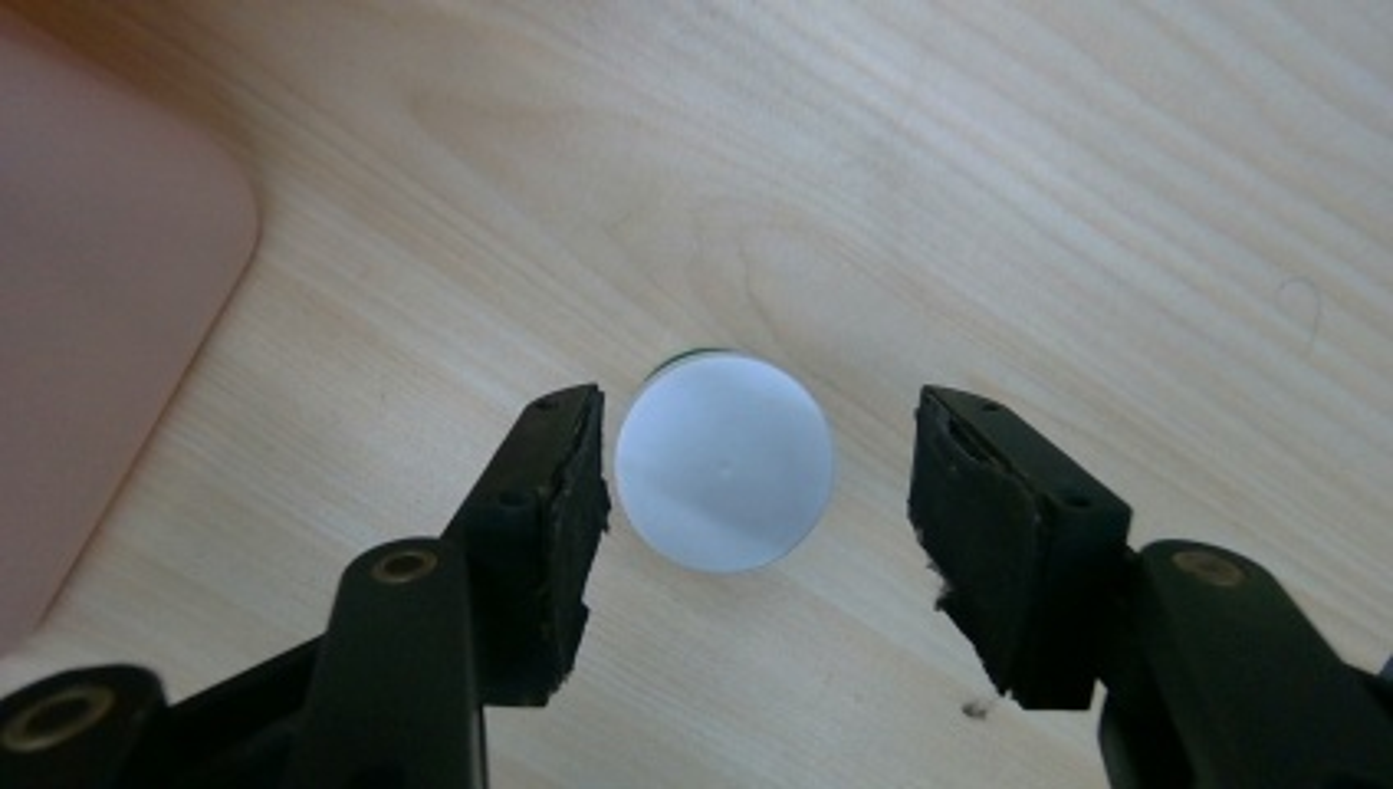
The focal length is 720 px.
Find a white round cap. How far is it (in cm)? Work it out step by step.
Position in the image: (724, 461)
Opposite edges: (724, 350), (724, 570)
Apparent size = 570 − 350 = 220 px
Physical size ≈ 4.0 cm
Depth = focal length × physical size ÷ apparent size = 720 × 4.0 ÷ 220 = 13.1 cm
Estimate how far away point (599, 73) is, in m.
0.175
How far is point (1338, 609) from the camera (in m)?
0.194
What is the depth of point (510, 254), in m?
0.178
